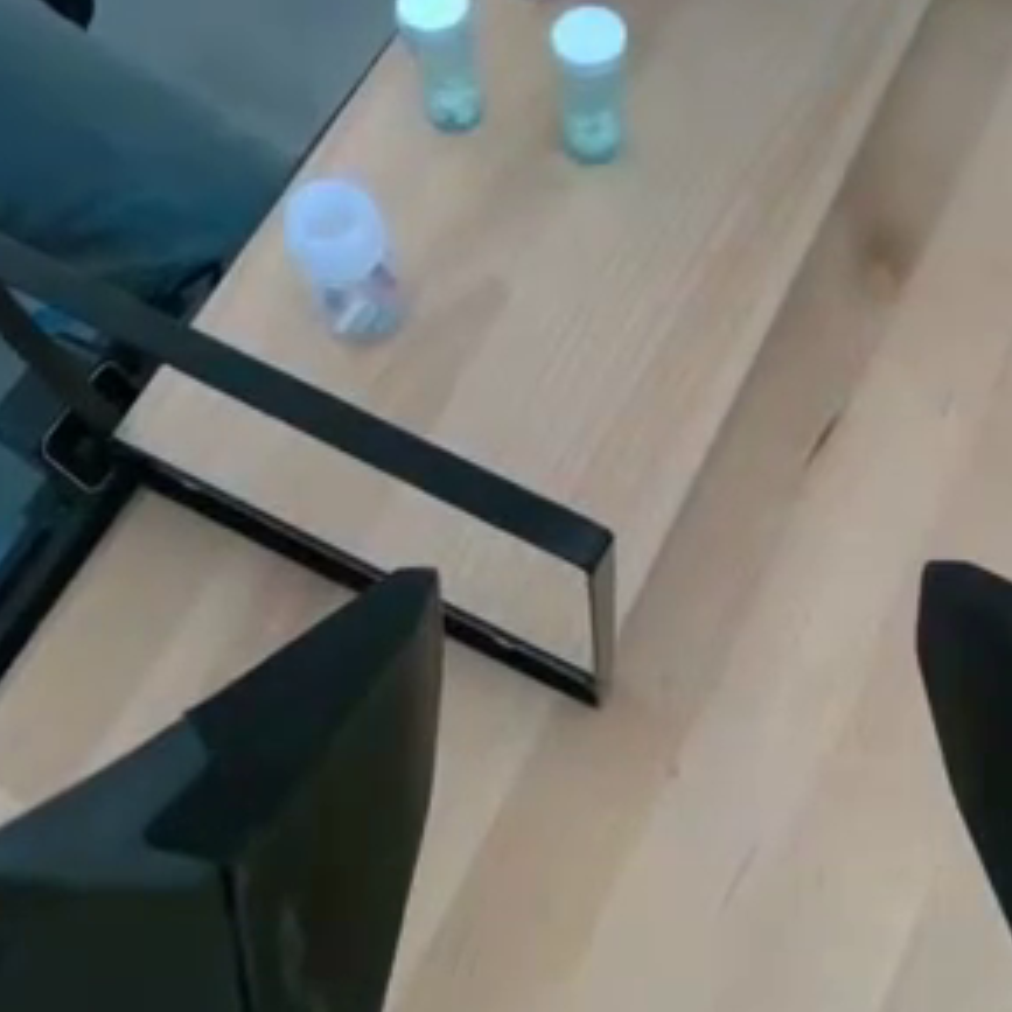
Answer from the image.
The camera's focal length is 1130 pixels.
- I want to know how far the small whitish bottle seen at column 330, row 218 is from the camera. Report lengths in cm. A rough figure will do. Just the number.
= 37
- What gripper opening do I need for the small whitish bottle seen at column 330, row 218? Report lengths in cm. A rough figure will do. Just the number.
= 3
